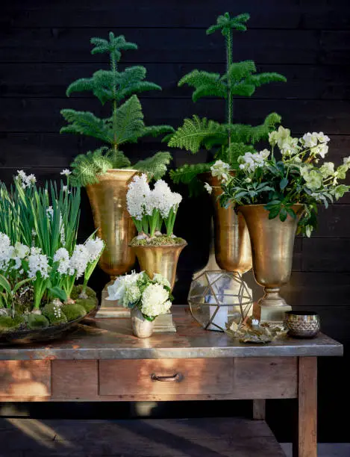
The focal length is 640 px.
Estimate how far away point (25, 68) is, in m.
2.430
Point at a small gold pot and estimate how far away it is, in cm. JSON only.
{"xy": [272, 255], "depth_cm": 196.9}
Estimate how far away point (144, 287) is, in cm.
187.9
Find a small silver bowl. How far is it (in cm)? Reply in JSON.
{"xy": [302, 324], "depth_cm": 186.7}
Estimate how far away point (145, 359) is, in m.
1.826
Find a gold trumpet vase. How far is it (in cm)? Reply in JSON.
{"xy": [113, 231], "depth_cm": 215.0}
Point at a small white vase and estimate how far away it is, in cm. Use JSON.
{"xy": [140, 324], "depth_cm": 187.9}
